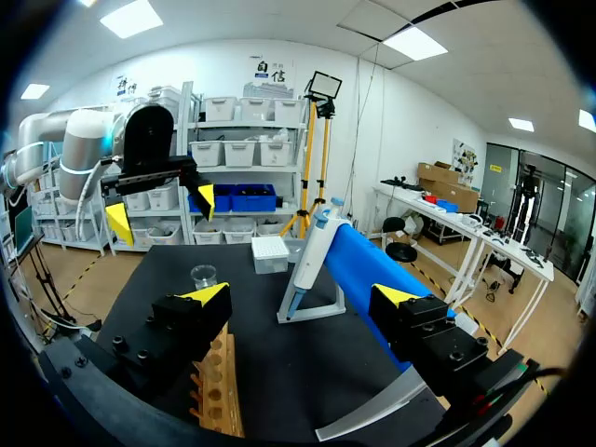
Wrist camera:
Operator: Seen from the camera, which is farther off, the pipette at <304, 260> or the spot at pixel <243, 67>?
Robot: The spot at pixel <243, 67>
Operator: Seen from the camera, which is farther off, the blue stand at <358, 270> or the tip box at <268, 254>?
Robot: The tip box
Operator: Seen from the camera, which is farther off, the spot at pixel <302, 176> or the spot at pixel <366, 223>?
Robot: The spot at pixel <366, 223>
